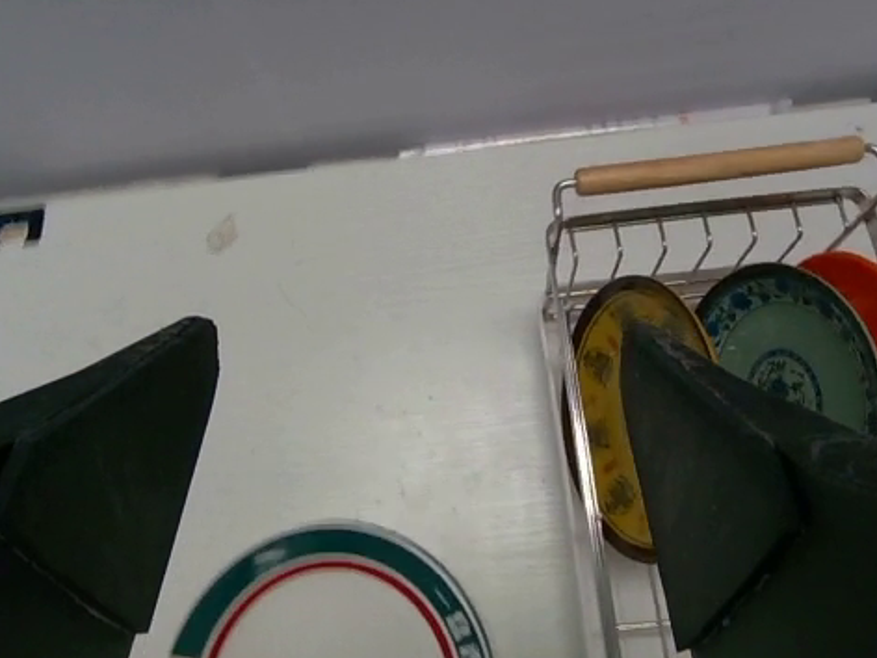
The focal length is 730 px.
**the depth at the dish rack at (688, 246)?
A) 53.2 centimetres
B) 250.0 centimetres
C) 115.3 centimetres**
A

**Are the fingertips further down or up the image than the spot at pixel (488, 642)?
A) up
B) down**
A

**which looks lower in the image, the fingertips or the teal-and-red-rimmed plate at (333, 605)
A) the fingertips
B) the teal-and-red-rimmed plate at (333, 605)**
B

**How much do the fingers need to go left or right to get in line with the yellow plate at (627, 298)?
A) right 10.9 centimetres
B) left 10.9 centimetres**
A

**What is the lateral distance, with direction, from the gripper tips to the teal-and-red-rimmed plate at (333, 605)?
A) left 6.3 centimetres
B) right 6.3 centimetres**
A

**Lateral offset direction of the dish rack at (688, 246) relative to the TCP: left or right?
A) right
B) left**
A

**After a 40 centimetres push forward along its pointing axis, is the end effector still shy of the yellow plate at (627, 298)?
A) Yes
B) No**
B

